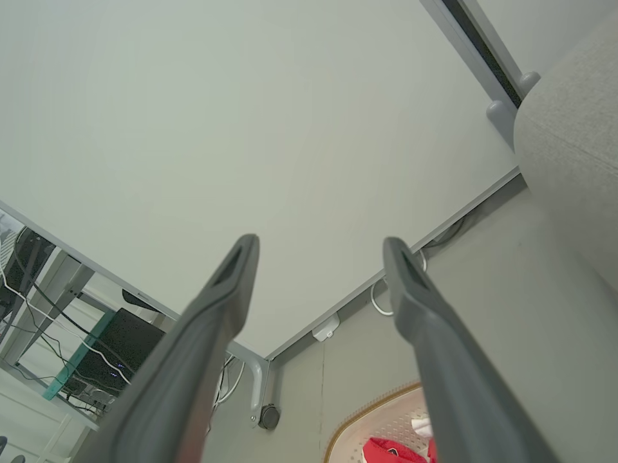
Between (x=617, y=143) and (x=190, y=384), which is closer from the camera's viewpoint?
(x=190, y=384)

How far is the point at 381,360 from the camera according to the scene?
759 mm

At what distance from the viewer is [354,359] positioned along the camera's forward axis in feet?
2.73

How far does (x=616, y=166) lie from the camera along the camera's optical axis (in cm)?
23.5

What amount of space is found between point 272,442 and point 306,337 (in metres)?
0.32

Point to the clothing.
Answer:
(391, 451)

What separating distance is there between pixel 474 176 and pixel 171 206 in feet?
2.35

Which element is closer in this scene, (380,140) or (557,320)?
(557,320)

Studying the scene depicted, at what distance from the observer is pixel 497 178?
2.327 ft

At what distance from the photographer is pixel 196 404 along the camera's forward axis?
0.203 ft

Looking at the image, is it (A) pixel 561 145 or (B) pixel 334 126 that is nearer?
(A) pixel 561 145

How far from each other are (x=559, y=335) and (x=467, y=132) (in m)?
0.43

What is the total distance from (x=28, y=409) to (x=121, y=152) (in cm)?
264.6

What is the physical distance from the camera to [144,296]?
909 millimetres

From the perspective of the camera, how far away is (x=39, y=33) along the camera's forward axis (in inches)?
23.16

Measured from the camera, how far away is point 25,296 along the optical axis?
3.509 ft

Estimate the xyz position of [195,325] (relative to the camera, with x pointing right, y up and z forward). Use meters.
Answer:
(-0.026, -0.021, 0.073)

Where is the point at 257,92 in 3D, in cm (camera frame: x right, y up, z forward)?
(-10.4, 27.9, 63.5)
